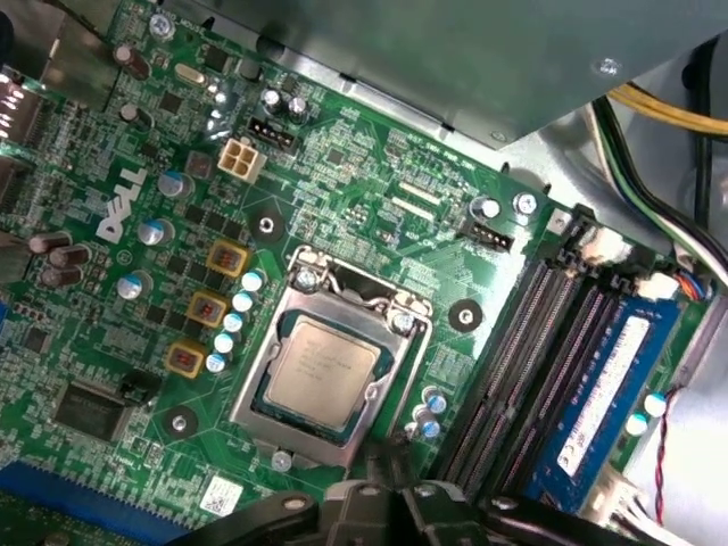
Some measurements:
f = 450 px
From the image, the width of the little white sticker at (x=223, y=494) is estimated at 0.012 metres.
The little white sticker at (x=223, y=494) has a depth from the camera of 0.160 metres.
